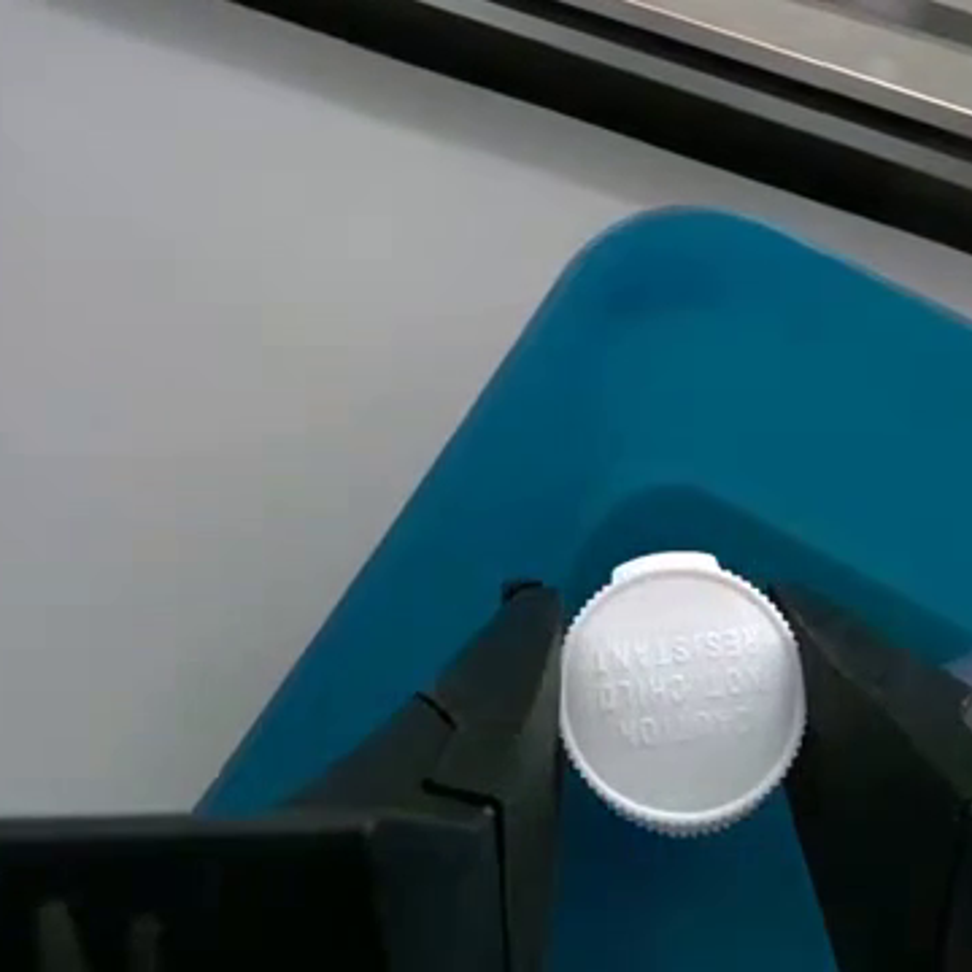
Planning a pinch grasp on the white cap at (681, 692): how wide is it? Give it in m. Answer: 0.027
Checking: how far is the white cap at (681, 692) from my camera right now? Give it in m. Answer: 0.090
